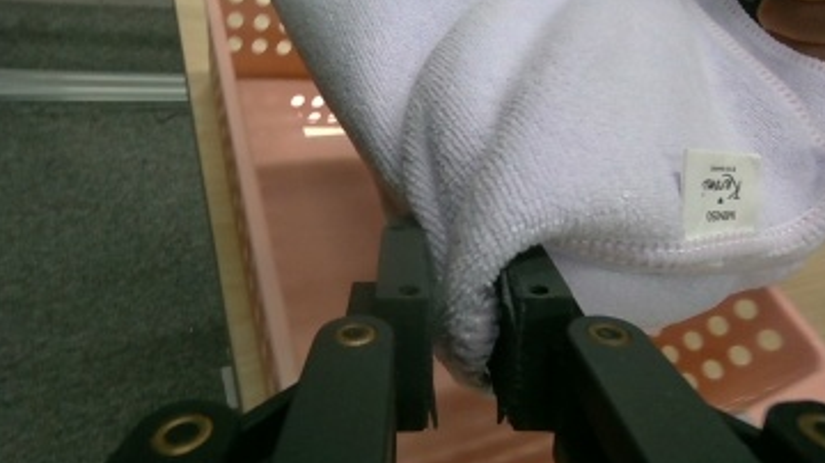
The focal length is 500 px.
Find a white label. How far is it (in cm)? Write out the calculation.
Location: (720, 193)
Opposite edges: (720, 152), (720, 237)
Size in the image = 237 − 152 = 85 px
Actual size ≈ 2.4 cm
Distance = focal length × actual size ÷ size in the image = 500 × 2.4 ÷ 85 = 14.1 cm
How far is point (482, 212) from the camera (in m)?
0.091
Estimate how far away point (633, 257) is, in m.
0.118
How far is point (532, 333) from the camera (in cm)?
8.0
